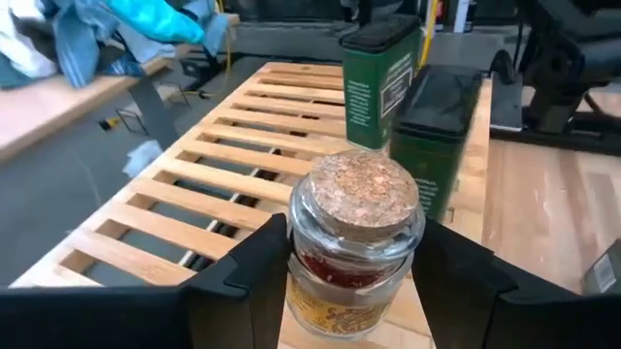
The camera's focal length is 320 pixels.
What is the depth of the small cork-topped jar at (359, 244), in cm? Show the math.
Actual size ≈ 3.5 cm
Edge pixels: (292, 242), (415, 247)
Apparent size = √((415 - 292)² + (247 - 242)²) = 123 px
Depth = focal length · actual size / apparent size = 320 · 3.5 / 123 = 9.1 cm
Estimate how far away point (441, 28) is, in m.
2.786
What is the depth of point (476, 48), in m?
2.486
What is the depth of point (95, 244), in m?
0.204
